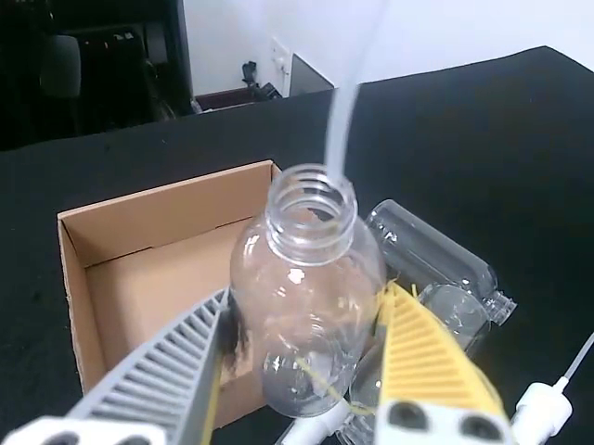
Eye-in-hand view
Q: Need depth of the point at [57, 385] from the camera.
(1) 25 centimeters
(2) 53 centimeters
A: (1)
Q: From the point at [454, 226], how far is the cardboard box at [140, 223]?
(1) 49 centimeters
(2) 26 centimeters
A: (2)
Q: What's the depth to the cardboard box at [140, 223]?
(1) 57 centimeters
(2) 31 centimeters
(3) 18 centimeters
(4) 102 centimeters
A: (2)
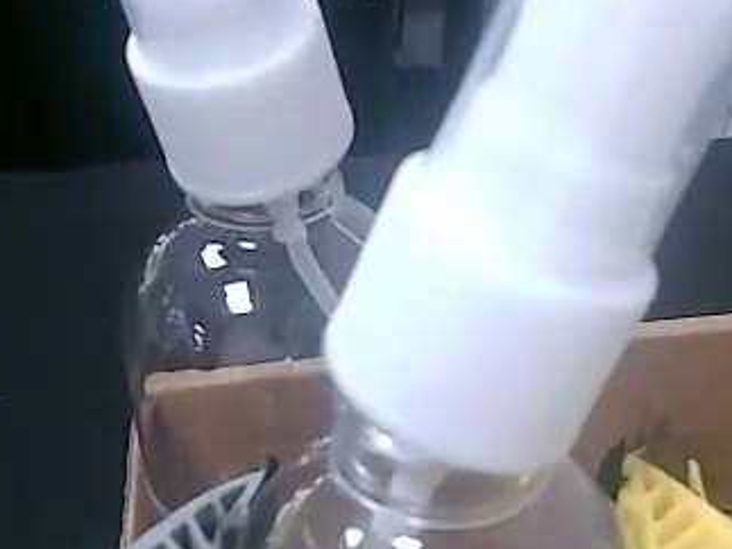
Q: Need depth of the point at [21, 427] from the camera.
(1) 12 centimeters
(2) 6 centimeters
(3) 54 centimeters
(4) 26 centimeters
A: (4)
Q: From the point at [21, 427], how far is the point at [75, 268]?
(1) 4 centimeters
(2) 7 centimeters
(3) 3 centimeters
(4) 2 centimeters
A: (2)
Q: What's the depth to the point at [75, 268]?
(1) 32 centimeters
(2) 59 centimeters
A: (1)
